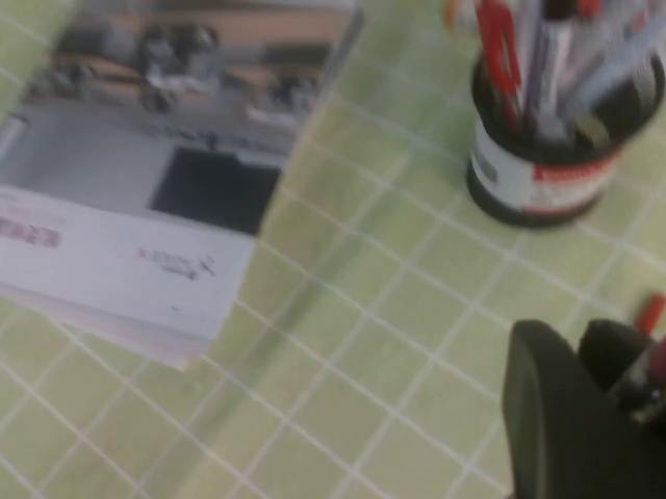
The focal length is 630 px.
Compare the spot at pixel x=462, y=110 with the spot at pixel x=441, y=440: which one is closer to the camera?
Pretty sure it's the spot at pixel x=441, y=440.
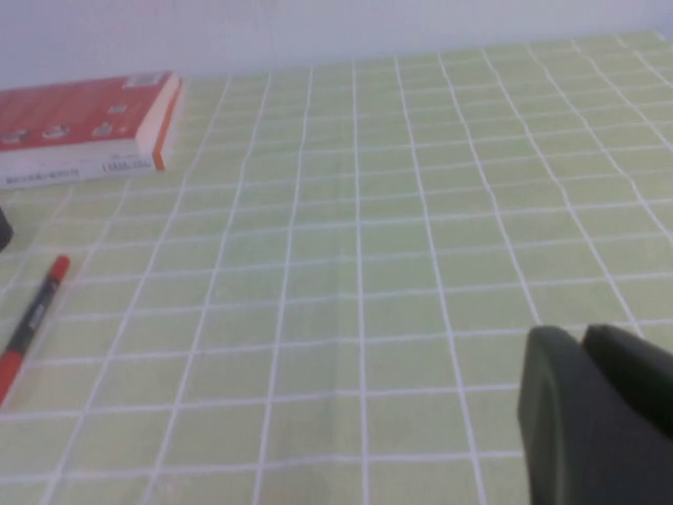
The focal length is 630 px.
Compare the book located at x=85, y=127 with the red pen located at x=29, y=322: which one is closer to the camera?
Pretty sure it's the red pen.
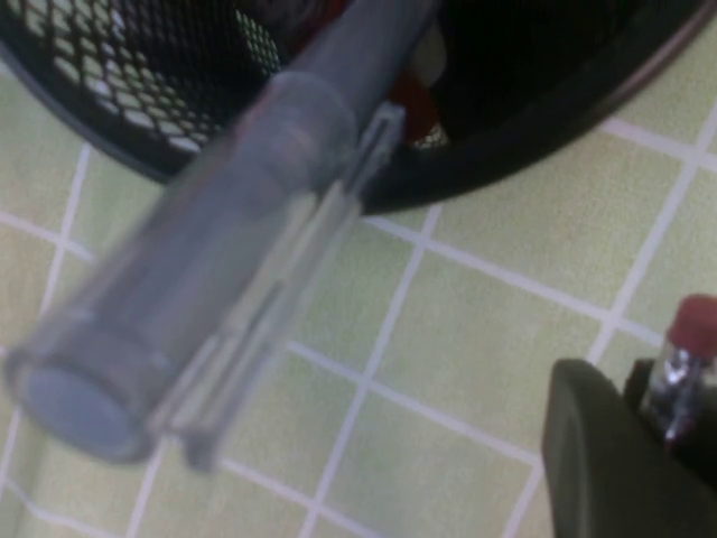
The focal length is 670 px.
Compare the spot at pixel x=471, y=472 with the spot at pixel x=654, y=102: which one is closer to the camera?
Pretty sure it's the spot at pixel x=654, y=102.
